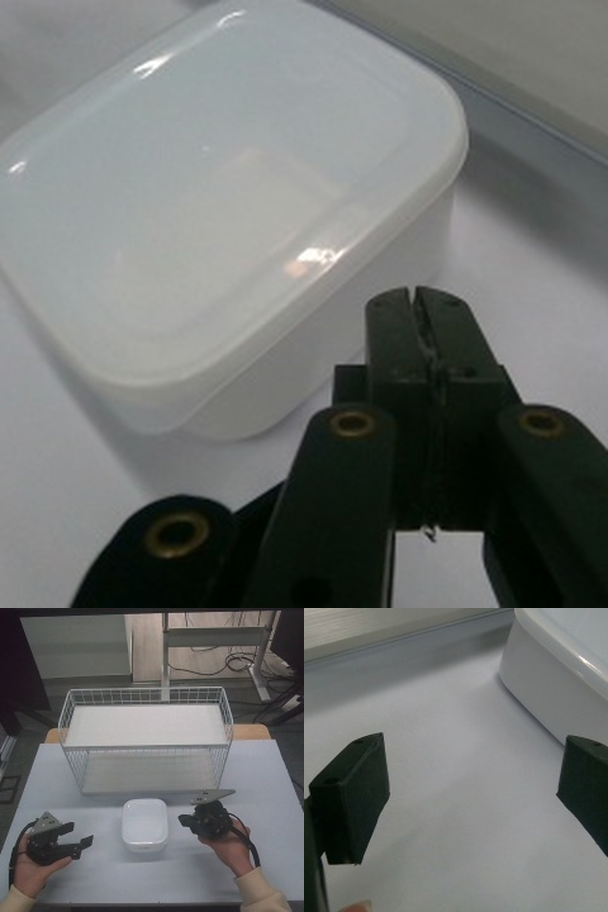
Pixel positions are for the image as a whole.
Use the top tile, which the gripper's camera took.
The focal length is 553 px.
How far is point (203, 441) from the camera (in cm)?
18.1
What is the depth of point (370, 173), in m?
0.143
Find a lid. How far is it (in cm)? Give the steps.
Position in the image: (211, 211)
Edge pixels: (42, 323), (382, 46)
Apparent size = √((382 - 42)² + (323 - 46)²) = 439 px
Real size ≈ 12.2 cm
Distance = focal length × real size / apparent size = 553 × 12.2 / 439 = 15.4 cm
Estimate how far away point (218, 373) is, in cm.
12.6
